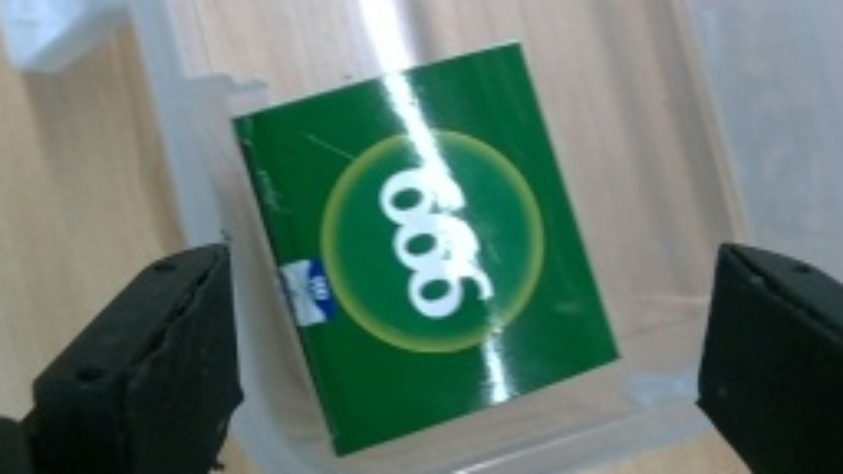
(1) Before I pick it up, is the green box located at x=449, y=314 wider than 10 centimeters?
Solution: No
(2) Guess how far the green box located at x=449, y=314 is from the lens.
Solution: About 0.171 meters
